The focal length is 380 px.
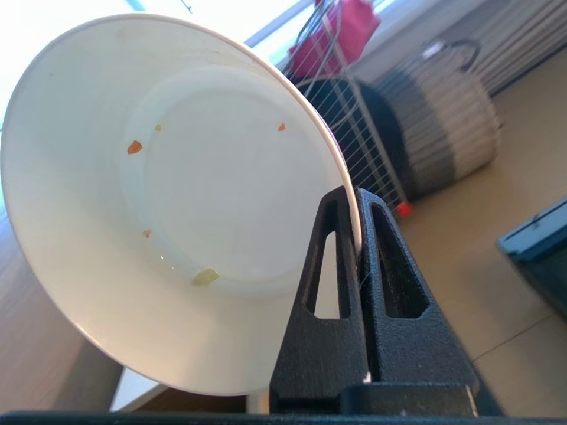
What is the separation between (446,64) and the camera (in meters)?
0.967

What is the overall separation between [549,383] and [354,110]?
70.0cm

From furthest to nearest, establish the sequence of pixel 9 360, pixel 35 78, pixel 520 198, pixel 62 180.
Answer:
1. pixel 520 198
2. pixel 9 360
3. pixel 62 180
4. pixel 35 78

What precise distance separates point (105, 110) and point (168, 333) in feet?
0.327

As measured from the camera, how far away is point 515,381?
667mm

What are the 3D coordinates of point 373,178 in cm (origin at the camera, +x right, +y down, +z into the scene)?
(24.1, -9.1, 100.5)

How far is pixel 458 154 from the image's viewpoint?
98.9cm

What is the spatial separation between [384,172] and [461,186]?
0.844 ft

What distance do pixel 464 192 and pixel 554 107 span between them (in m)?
0.364

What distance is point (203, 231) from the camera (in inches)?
7.47

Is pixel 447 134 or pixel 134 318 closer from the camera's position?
pixel 134 318

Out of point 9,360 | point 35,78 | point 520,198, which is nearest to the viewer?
point 35,78

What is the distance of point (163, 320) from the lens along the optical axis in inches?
7.18

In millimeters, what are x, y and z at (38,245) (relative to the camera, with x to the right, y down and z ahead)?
(-96, 13, 160)

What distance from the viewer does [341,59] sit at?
87.7cm

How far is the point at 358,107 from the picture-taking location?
92.3 centimetres

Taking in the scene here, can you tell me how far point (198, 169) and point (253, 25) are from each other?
52.05 inches

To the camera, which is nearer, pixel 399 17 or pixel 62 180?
pixel 62 180

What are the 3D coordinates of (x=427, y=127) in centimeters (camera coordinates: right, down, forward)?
(37.8, -22.3, 97.1)

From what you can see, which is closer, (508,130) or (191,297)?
(191,297)

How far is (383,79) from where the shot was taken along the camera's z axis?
3.383 feet

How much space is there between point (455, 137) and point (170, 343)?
974mm

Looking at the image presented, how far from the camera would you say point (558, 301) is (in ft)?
1.974
